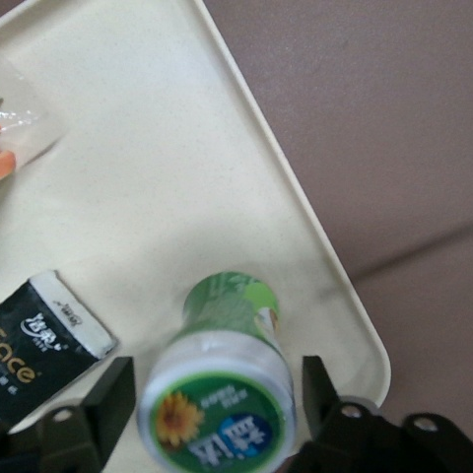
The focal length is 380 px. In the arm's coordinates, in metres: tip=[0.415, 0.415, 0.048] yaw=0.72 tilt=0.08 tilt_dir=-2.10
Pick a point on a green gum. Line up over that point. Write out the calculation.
Green gum: pixel (220, 378)
Where the gripper would land: (220, 367)
Gap right in the picture ≈ 0.005 m
Gap up in the picture ≈ 0.013 m, ignoring height (the point only appears below the landing spot because of the viewpoint)
Picture right, in the arm's axes = (cos(yaw), sin(yaw)) = (cos(0.72), sin(0.72)) = (0.752, 0.659)
Picture up, in the arm's axes = (-sin(yaw), cos(yaw)) = (-0.659, 0.752)
Move = gap right * picture right + gap up * picture up = 0.005 * (0.752, 0.659) + 0.013 * (-0.659, 0.752) = (-0.005, 0.013) m
New position = tip + move = (0.415, 0.415) + (-0.005, 0.013) = (0.410, 0.428) m
Distance to move = sqrt((-0.005)^2 + 0.013^2) = 0.014 m
Lined up already (within 0.02 m)? 0.014 < 0.02, so yes
